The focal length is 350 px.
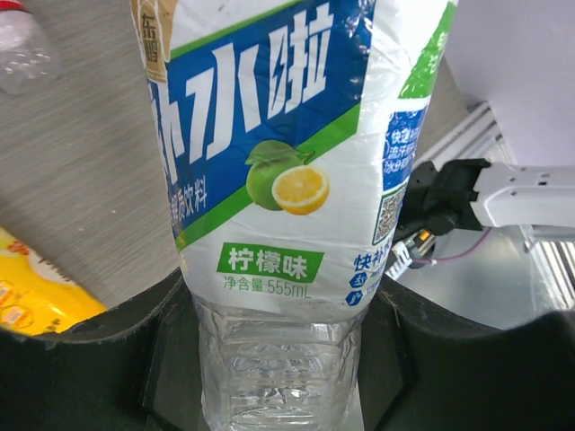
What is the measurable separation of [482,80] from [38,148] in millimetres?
714

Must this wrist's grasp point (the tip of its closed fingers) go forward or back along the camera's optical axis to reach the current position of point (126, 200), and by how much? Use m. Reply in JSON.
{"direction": "forward", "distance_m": 0.222}

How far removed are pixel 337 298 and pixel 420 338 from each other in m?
0.026

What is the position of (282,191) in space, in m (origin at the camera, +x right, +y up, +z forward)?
(-0.001, 0.005, 0.073)

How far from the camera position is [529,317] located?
27.81 inches

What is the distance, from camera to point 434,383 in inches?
2.37

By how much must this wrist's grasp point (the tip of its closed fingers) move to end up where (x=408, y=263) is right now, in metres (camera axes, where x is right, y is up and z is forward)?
(0.193, -0.055, 0.409)

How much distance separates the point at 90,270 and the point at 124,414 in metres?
0.332

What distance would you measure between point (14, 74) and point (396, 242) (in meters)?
0.498

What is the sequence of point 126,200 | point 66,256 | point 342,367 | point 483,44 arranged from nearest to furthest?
point 342,367, point 66,256, point 126,200, point 483,44

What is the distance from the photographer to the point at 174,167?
0.076 metres

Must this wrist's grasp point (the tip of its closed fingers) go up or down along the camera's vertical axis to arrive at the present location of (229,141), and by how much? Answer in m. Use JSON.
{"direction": "up", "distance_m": 0.033}

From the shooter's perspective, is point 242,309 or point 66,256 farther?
point 66,256

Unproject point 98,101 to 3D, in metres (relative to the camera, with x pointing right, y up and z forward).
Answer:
(-0.197, 0.121, 0.362)

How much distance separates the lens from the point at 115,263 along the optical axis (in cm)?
36.4

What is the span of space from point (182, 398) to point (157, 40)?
9.0cm

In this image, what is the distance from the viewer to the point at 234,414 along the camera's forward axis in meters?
0.113

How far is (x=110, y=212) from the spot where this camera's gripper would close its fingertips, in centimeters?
28.1

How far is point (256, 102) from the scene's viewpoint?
0.215 feet

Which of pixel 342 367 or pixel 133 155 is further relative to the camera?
pixel 133 155

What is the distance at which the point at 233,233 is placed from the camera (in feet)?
0.260

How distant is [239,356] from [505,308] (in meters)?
0.726

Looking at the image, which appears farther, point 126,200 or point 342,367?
point 126,200

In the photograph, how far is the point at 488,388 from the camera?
0.164ft

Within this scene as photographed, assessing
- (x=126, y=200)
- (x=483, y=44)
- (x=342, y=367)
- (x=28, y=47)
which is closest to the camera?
(x=342, y=367)

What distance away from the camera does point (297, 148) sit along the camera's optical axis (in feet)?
0.225

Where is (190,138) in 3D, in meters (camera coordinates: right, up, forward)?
(-0.020, 0.016, 0.071)
